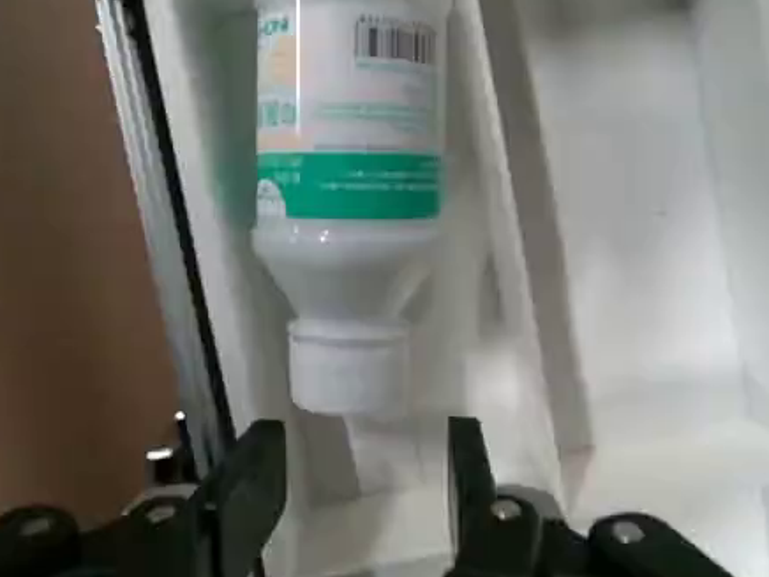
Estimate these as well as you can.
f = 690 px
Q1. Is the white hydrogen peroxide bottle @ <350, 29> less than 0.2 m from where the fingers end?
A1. Yes

